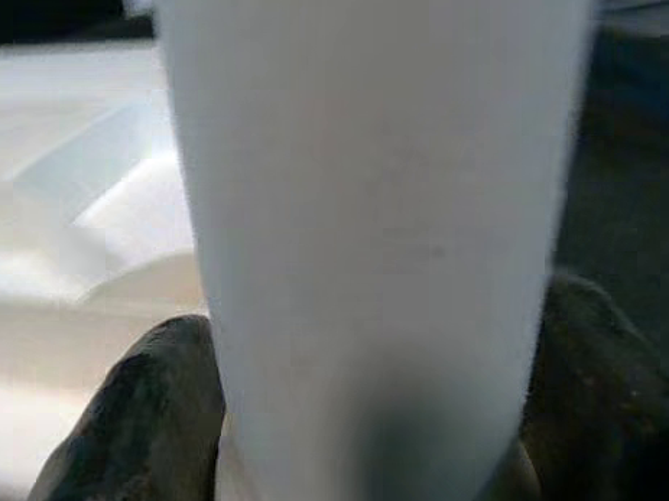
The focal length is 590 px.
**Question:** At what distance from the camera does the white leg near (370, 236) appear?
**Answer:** 50 mm

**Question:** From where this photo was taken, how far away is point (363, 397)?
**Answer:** 55 mm

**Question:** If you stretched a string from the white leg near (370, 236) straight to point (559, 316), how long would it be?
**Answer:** 35 mm

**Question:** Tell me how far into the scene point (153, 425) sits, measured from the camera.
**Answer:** 64 mm

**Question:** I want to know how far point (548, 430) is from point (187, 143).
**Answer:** 53 mm

